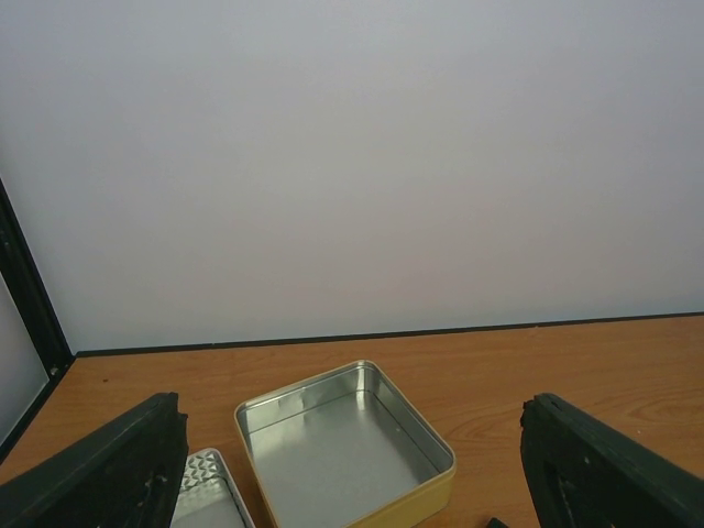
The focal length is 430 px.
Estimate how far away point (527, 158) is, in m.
0.601
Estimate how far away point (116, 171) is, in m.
0.553
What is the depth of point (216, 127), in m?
0.539
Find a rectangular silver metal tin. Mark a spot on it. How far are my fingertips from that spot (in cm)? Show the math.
Where the fingertips would meet: at (354, 422), depth ≈ 9.5 cm
Rectangular silver metal tin: at (338, 444), depth ≈ 50.0 cm
Forward = object depth − fingertip depth = 50.0 − 9.5 = 40.5 cm
Right of the fingertips ≈ -1.3 cm
Down from the fingertips ≈ 17.4 cm
Straight-line distance = √(forward² + right² + down²) = √(40.5² + (-1.3)² + 17.4²) = 44.1 cm
